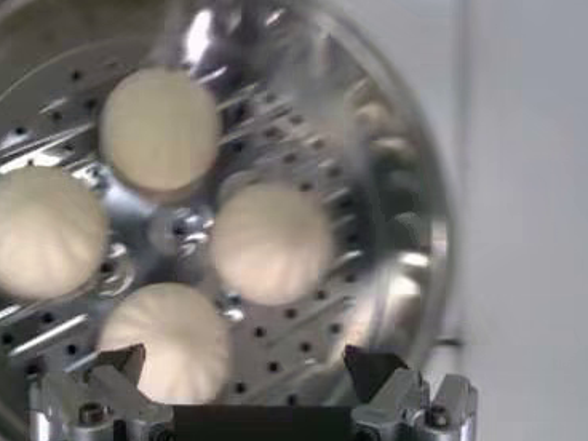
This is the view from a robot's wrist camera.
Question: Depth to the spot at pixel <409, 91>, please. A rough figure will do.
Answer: 33 cm.

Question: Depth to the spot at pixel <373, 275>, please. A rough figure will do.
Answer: 36 cm.

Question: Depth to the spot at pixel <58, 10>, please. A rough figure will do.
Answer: 30 cm.

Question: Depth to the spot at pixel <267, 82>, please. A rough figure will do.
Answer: 38 cm.

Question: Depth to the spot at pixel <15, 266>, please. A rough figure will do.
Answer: 26 cm.

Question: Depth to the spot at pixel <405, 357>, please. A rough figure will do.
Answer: 29 cm.

